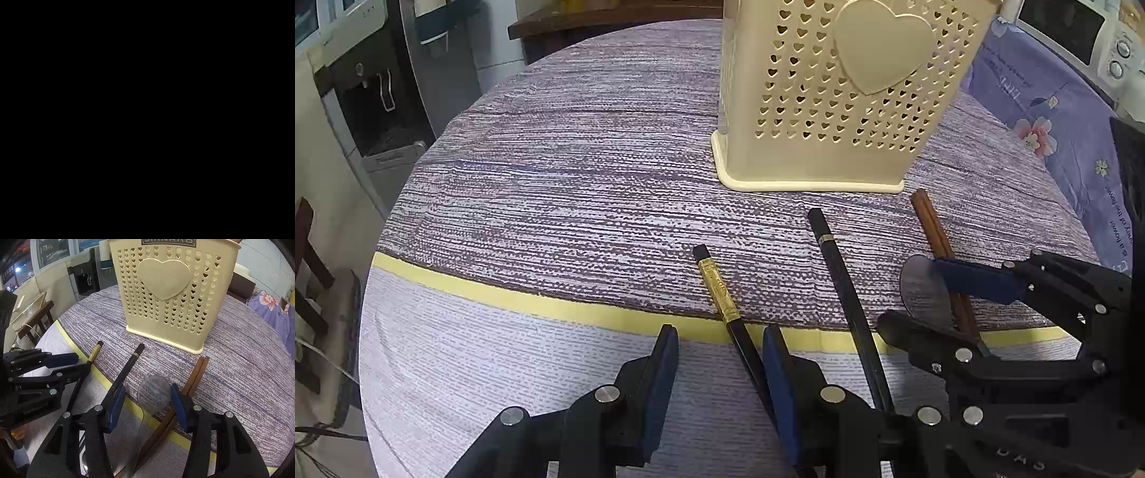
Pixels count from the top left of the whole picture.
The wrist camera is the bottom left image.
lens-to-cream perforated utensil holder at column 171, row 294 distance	10.5 centimetres
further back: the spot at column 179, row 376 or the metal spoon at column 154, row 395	the spot at column 179, row 376
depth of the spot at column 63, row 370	9.9 centimetres
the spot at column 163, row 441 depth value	9.0 centimetres
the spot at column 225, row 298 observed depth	30.4 centimetres
